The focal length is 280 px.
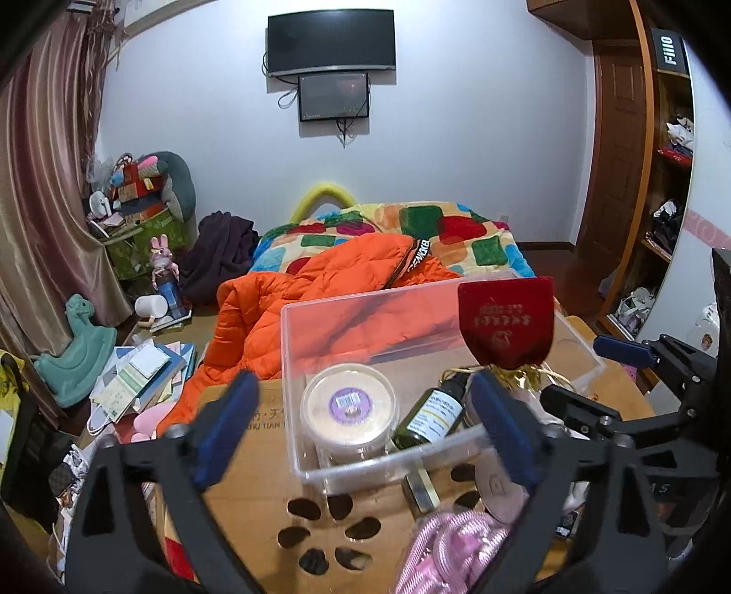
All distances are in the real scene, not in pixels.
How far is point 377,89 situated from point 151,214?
1.51 m

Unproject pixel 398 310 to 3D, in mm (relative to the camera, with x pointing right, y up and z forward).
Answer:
(33, -16, 286)

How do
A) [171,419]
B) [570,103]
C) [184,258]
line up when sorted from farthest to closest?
[570,103] > [184,258] > [171,419]

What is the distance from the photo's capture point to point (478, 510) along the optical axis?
16.0 cm

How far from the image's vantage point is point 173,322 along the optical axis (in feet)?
2.58

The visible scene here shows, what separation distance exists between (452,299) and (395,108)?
5.238ft

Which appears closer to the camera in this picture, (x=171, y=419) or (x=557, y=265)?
(x=171, y=419)

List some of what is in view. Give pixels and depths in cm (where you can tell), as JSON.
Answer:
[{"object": "round cream lidded tub", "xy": [350, 405], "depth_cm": 17.9}, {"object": "dark green glass bottle", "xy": [432, 414]}]

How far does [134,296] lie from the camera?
4.397 ft

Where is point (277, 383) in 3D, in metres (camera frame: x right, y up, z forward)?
(-0.091, -0.091, 0.269)

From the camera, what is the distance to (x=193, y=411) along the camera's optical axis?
1.246 feet

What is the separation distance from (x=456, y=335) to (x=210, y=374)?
412 mm

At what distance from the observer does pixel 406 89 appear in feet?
4.44

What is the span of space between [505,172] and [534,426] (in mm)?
2126

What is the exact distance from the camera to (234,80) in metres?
1.17

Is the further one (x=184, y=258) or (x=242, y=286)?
(x=184, y=258)

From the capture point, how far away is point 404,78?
1.31 m

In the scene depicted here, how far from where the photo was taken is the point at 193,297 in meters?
0.83
